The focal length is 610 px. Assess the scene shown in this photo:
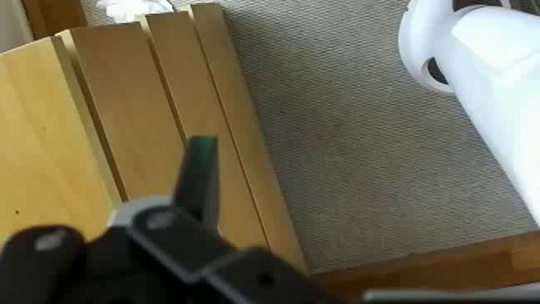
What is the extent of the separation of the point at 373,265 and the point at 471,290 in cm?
21.7

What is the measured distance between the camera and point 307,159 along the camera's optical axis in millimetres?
1411

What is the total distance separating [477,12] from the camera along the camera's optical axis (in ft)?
2.770

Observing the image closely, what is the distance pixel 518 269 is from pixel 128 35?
99.8 cm

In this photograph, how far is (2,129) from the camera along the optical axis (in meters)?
0.658

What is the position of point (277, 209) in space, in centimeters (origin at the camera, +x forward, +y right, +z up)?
(132.1, 1.7, -12.0)

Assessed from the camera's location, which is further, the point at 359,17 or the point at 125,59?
the point at 359,17

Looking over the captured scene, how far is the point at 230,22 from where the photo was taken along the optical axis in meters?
1.355

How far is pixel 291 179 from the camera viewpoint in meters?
1.428

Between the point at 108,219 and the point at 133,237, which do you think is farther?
the point at 108,219

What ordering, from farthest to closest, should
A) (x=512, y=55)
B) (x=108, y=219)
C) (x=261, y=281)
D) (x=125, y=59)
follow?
(x=125, y=59) > (x=108, y=219) > (x=512, y=55) > (x=261, y=281)

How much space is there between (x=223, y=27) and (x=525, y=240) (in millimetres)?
801

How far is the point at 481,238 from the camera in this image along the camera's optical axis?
1.388 m

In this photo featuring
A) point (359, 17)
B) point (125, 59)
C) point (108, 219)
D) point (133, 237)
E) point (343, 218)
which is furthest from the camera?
point (343, 218)

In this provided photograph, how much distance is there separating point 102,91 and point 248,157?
1.772 ft

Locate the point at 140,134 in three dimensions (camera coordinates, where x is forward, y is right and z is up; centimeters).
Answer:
(76.7, -16.3, 2.3)

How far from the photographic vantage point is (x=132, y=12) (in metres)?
1.362

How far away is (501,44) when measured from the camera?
567 mm

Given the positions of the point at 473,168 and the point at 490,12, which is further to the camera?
the point at 473,168

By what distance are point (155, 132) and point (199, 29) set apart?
1.161 feet

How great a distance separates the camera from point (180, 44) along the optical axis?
98.5 cm

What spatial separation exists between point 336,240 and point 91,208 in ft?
2.850

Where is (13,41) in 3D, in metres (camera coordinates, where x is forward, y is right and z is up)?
(1.371, -0.582, 0.252)
